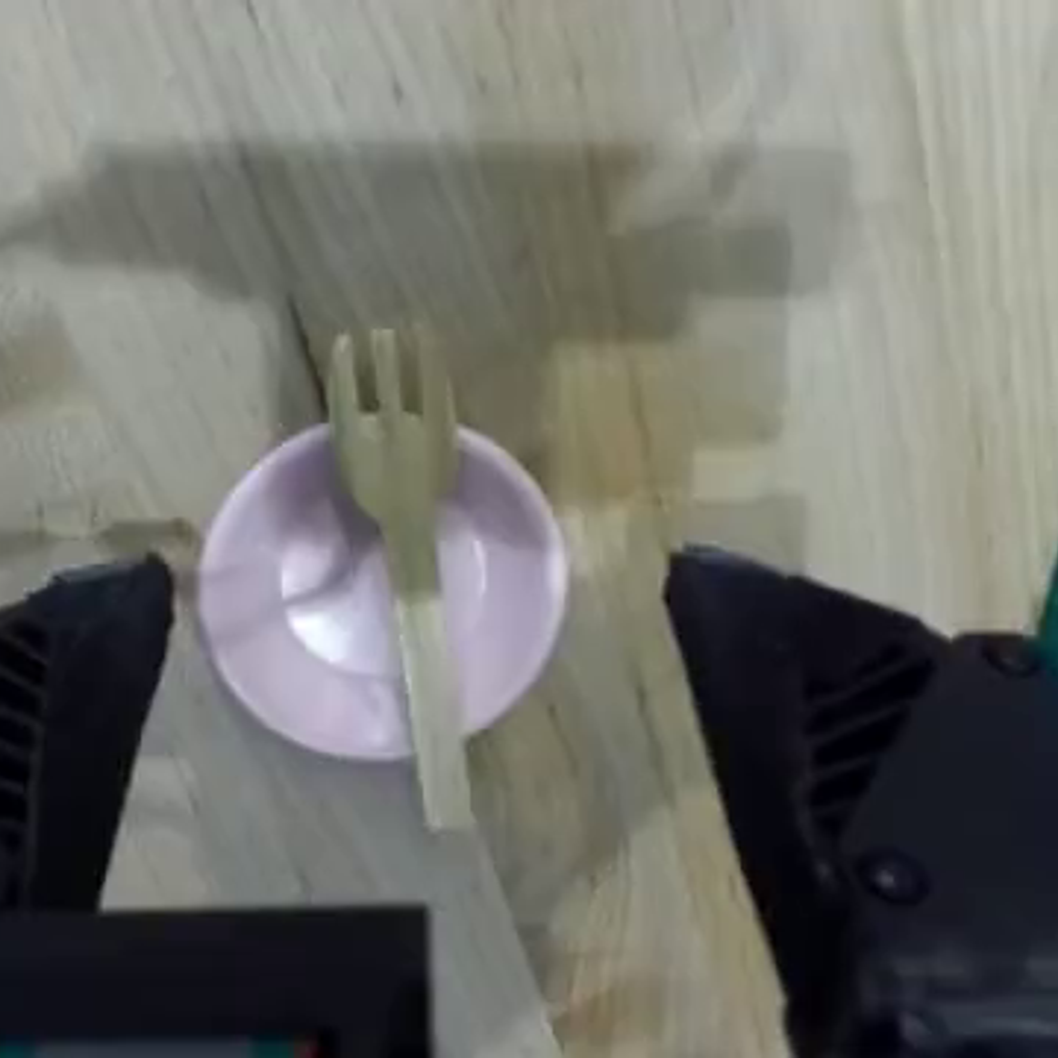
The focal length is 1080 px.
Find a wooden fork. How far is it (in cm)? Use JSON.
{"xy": [395, 427], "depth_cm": 21.5}
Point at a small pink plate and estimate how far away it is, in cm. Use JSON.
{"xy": [292, 571], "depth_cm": 23.3}
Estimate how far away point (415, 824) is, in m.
0.262
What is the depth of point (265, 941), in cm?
10.2
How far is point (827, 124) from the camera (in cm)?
22.6
